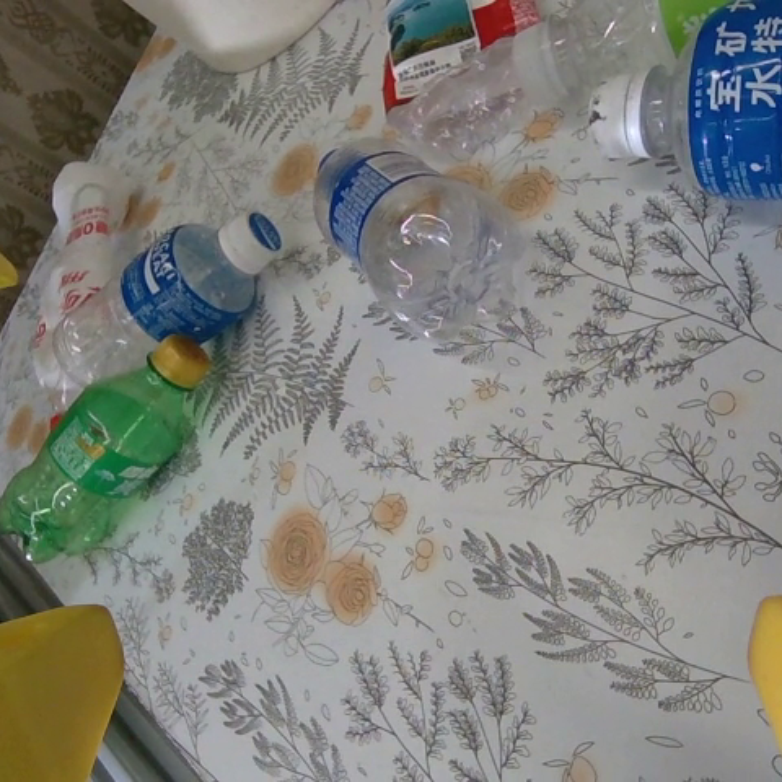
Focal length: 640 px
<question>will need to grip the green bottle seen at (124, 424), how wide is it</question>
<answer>2.3 in</answer>
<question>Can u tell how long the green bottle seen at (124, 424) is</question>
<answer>6.4 in</answer>
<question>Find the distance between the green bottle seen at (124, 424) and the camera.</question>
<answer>13.7 in</answer>
